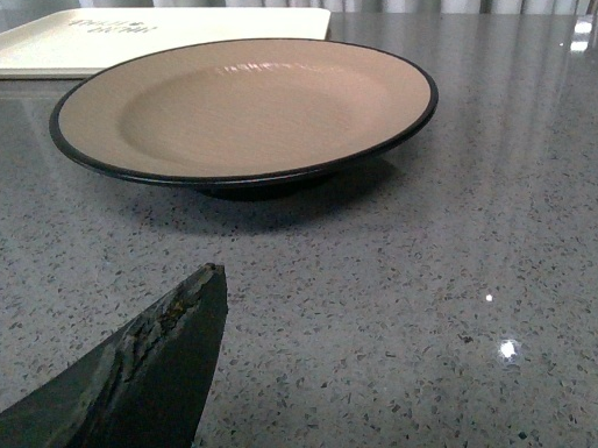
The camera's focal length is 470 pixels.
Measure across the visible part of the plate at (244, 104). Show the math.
Actual size ≈ 20.4 cm
Edges: (50, 119), (429, 119)
Size in pixels = 429 - 50 = 379 px
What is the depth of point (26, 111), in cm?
38.0
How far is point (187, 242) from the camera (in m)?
0.232
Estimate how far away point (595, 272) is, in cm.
21.5
